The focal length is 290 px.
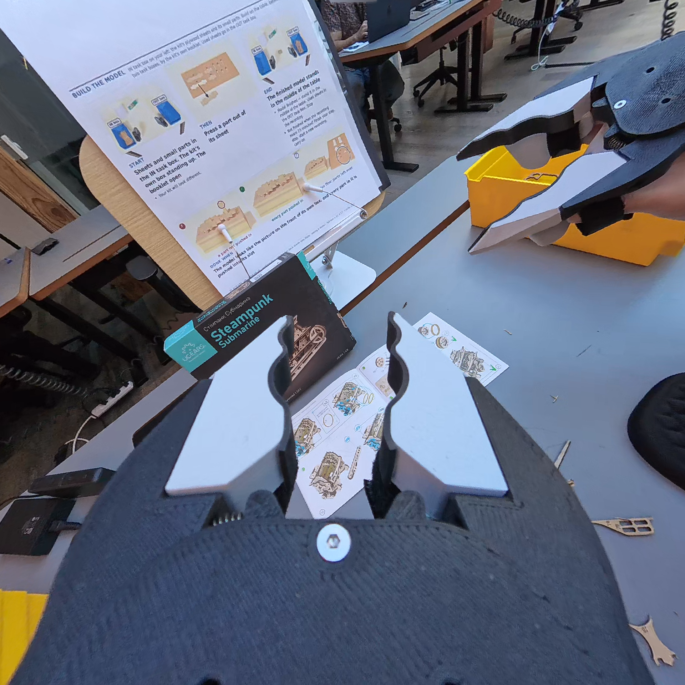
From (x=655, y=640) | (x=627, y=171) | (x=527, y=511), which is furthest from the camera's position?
(x=655, y=640)

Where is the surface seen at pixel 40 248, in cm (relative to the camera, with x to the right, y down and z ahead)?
(-157.5, -49.3, 150.0)

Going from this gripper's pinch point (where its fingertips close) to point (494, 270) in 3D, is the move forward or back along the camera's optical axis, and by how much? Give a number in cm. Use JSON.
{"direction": "forward", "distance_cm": 31.9}

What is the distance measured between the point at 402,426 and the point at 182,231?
375mm

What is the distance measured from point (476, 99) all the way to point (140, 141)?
350.8 centimetres

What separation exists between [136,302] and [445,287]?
2.65 meters

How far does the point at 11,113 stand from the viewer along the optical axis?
8.206 ft

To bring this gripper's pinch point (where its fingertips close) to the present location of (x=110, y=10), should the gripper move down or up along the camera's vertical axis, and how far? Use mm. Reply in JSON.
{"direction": "up", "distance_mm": 306}

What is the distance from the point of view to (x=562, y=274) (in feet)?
1.41

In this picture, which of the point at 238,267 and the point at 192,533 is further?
the point at 238,267

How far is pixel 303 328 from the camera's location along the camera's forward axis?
0.39 metres

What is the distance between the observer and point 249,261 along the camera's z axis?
0.38 m

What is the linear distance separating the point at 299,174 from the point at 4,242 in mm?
2981

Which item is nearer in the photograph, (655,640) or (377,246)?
(655,640)

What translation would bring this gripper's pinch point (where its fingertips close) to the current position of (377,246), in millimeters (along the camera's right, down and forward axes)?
(75, -187, 450)

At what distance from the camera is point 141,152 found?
308mm

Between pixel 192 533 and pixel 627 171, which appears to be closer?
pixel 192 533

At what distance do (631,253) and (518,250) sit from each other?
0.14 metres

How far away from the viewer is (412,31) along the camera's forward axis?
1753mm

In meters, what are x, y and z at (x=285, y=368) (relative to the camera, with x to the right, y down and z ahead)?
(-0.021, 0.010, 0.106)

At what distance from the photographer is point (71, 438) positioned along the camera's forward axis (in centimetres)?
163.3

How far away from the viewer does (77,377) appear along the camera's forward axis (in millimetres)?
1970

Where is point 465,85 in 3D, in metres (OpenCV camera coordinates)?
(1.093, -2.287, 2.557)

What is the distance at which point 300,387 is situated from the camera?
427 millimetres

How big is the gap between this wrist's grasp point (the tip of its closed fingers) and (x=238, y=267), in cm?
27.8

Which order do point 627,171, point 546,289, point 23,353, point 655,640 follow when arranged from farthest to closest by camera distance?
point 23,353 > point 546,289 > point 655,640 > point 627,171

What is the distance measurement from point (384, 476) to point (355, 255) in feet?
1.44
